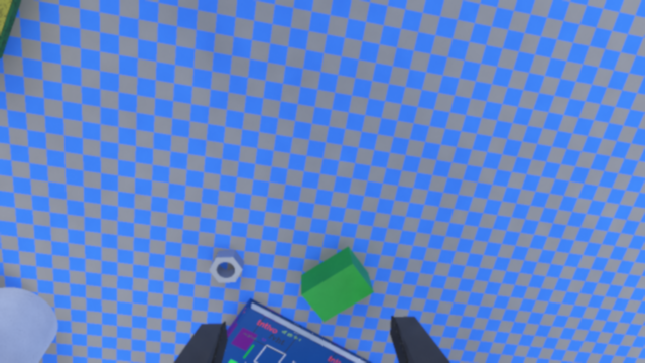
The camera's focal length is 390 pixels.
### Measure the sideways offset of the nut from the jaws. I need it in inches. A rough figure will do. Positive means right.
-2

### Could you tell me the side and height adjustment to line the gripper up with pixel [360, 68]? I need it in inches. A rough figure will do. Count right and up as positive.
[+1, +3]

### The gripper tips — how far from the block at pixel [336, 284]? I need it in inches. A rough figure will do.
5

### What two moves in the plane at right angles to the fingers would put the TCP in line with pixel [228, 113]? I need it in inches. A rough figure will do. Count right and up as positive.
[-2, +2]

### how far do I still have to push forward to be even with the nut
I need it in inches. A rough figure will do.
5

### Measured only along the gripper's pointing direction, how far away from the fingertips is pixel [360, 68]? I need it in inches. A rough figure will do.
6

### Determine the axial distance between the fingertips and pixel [371, 241]. I need it in inches. A rough figure will do.
6

### how far do the fingers have to go forward to get to pixel [228, 113]
I need it in inches. A rough figure will do.
6

